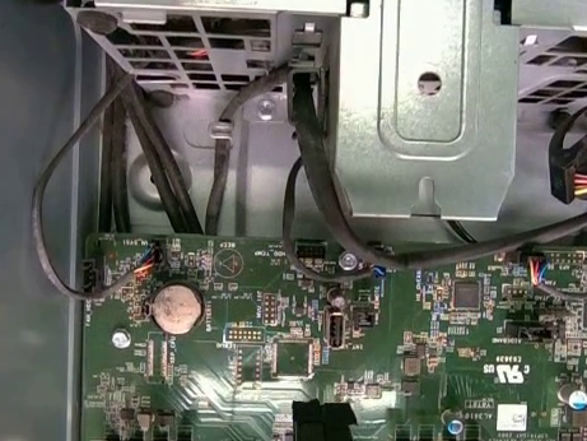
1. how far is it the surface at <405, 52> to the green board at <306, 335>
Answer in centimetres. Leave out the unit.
12.6
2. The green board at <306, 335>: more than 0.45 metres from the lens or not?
No.
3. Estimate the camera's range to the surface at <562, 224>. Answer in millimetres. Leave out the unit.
202
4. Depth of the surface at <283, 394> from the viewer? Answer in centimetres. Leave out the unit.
21.3
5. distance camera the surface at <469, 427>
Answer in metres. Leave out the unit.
0.216
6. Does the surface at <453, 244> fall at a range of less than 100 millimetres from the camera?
No.
